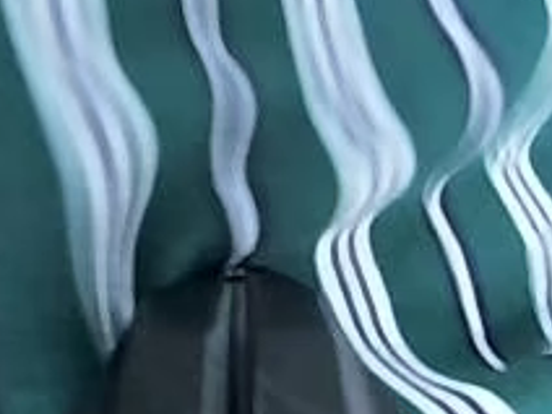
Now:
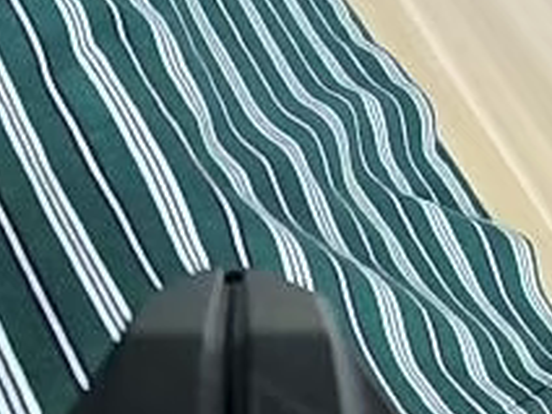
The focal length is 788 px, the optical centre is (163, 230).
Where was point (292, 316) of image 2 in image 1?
on the gripper
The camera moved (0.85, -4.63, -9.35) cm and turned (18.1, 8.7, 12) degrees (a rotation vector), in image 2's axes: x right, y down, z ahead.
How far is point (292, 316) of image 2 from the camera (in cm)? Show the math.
In image 1: it moves with the camera, so can't triangulate
Depth ≈ 7.8 cm
